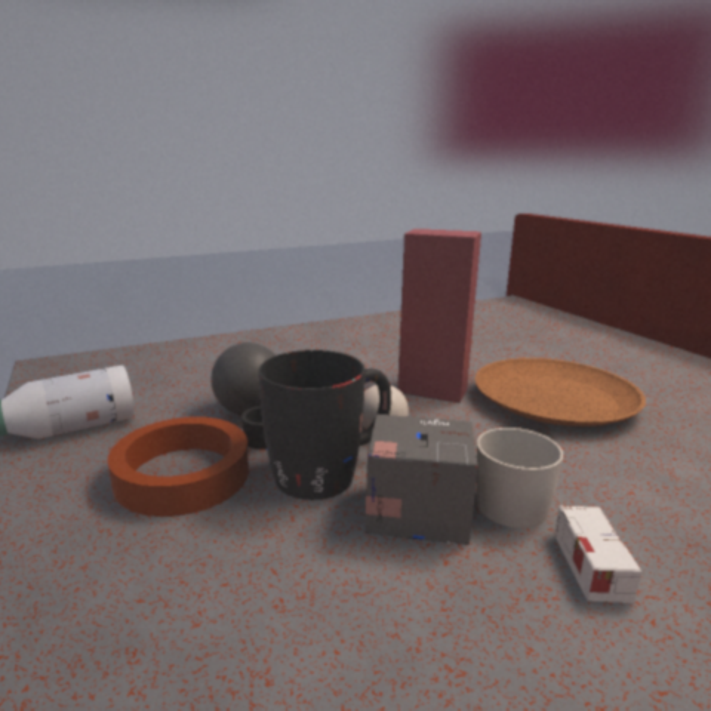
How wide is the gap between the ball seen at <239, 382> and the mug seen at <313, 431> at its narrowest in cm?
5.6
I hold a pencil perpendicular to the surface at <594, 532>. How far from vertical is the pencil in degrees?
0
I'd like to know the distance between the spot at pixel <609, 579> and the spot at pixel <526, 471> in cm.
7.0
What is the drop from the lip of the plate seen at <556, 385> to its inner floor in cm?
1.3
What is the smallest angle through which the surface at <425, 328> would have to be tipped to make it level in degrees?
90
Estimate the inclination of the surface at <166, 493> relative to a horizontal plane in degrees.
89
